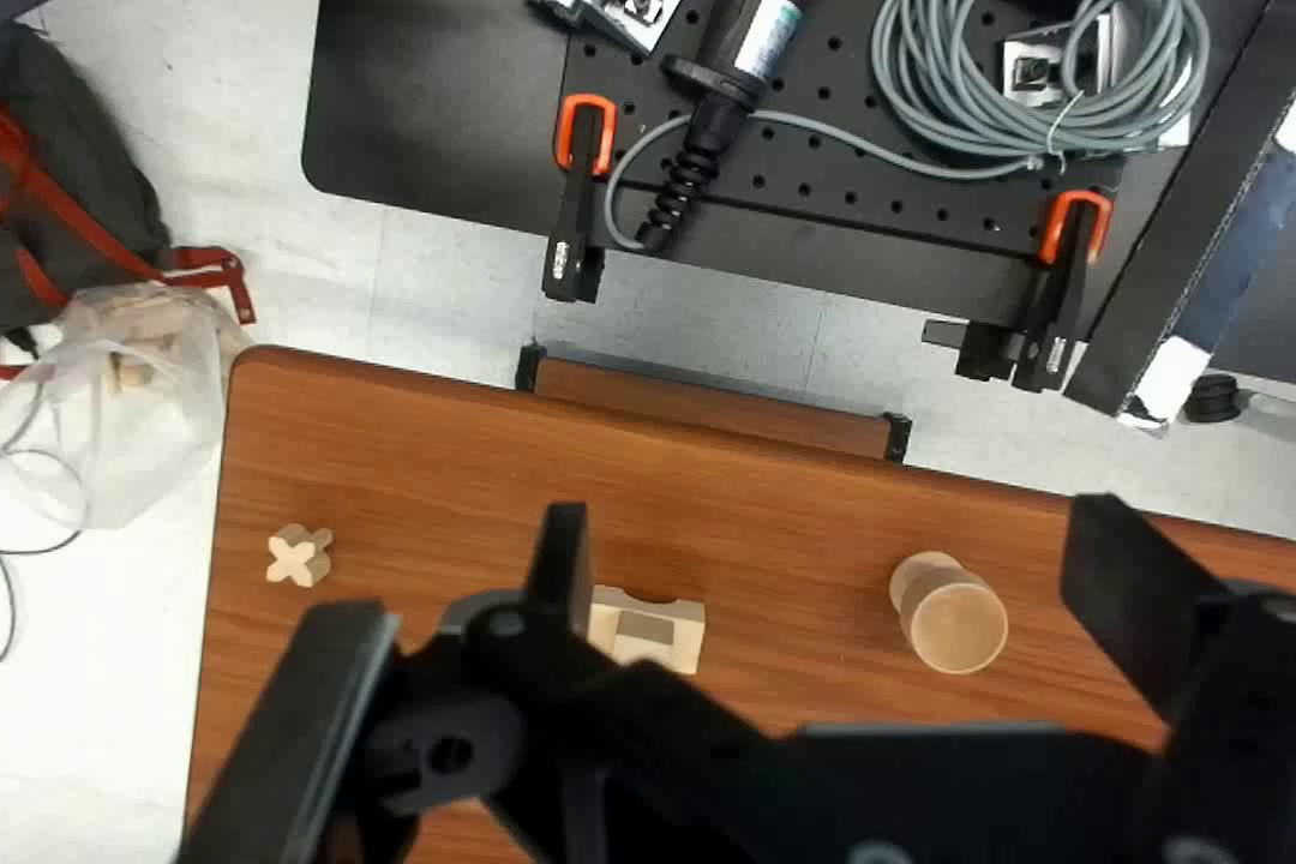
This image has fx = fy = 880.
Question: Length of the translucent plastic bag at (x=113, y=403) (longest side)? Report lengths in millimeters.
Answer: 359 mm

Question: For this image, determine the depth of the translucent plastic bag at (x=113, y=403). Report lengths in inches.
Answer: 42.7 in

